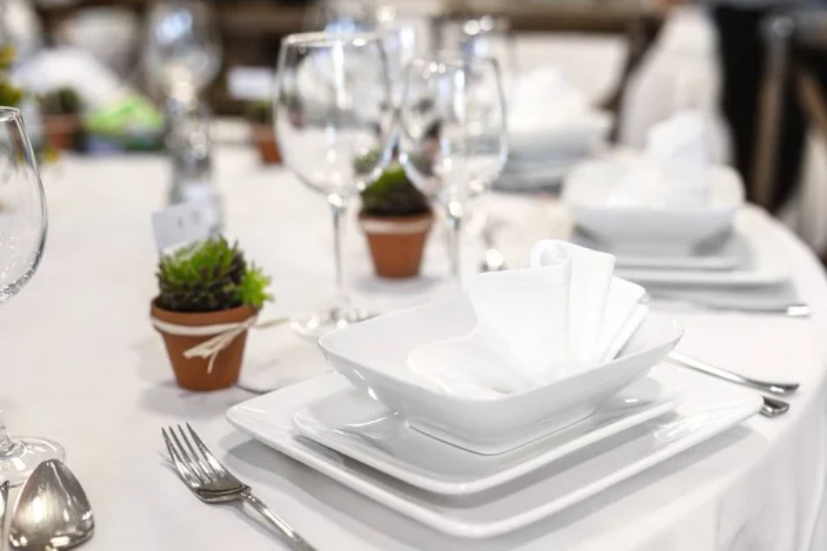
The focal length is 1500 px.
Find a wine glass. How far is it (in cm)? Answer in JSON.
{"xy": [334, 132], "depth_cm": 125.0}
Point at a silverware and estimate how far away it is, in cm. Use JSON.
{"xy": [732, 306], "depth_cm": 122.7}
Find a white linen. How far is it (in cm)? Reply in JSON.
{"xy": [535, 325], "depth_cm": 93.0}
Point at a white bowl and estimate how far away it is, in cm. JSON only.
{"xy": [481, 416], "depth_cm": 88.4}
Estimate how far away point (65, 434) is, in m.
1.028
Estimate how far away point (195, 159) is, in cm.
166.5
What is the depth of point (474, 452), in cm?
91.6
